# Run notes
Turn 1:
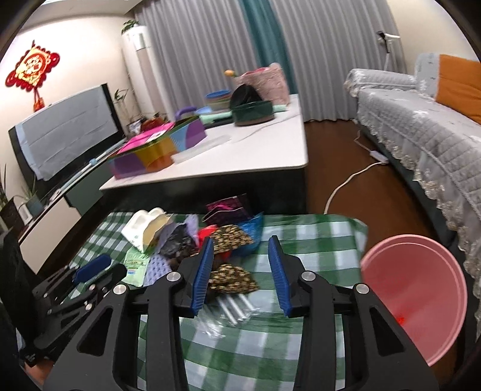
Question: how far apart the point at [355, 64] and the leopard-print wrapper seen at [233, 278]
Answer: 224.5 centimeters

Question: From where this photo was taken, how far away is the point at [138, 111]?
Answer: 172.7 centimeters

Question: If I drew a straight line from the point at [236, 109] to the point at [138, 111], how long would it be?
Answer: 181.1 centimeters

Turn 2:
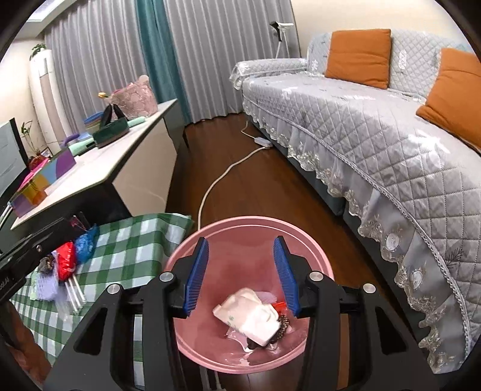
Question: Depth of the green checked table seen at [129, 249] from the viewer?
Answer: 25.7 centimeters

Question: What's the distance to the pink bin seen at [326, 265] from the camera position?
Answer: 22.1 centimeters

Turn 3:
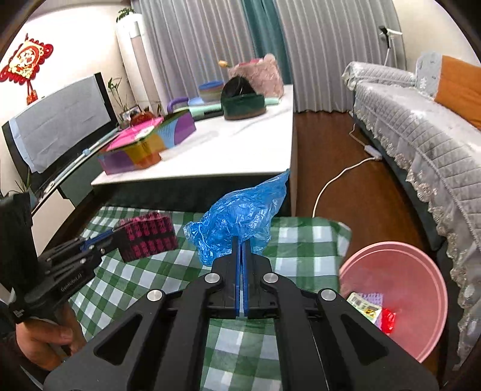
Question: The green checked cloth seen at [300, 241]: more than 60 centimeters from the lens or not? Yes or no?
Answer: no

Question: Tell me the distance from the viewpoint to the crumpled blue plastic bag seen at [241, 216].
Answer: 12.7 centimeters

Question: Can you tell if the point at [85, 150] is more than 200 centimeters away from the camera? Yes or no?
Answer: no

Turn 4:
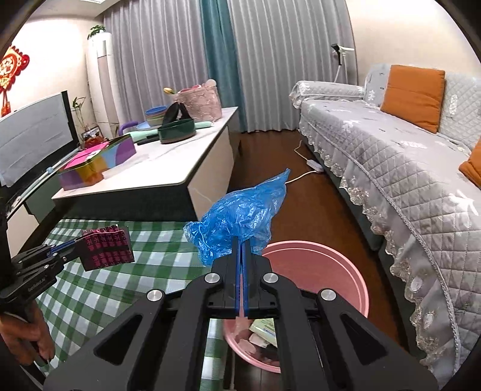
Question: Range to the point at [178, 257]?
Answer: 30.9 centimeters

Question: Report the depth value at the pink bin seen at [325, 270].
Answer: 32.9 centimeters

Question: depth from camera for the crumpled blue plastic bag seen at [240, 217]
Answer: 12.8 centimeters

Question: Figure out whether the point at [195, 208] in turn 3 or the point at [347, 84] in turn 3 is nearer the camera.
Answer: the point at [195, 208] in turn 3

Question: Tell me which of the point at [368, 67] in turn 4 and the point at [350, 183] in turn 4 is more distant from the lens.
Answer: the point at [368, 67] in turn 4

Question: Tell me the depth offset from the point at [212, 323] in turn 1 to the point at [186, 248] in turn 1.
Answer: 4.6 centimeters

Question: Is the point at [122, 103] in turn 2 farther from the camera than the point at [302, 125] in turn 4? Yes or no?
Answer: no

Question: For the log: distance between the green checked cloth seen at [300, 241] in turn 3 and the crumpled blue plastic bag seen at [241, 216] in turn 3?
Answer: 18.8 centimeters

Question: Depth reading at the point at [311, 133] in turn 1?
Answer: 157.7 centimeters

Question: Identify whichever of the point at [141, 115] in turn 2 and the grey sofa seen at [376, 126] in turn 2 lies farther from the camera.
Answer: the point at [141, 115] in turn 2

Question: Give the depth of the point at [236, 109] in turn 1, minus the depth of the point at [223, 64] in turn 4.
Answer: -106.6 centimeters

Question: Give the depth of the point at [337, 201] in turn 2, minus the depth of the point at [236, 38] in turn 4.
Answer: -92.1 centimeters

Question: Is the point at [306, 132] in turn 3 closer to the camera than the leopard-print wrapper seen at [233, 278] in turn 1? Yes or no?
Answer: no

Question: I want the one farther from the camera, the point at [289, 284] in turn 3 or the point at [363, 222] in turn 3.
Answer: the point at [363, 222] in turn 3

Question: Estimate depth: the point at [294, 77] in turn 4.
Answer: 169.1 centimeters

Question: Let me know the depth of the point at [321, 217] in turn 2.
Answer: 63.8 centimeters

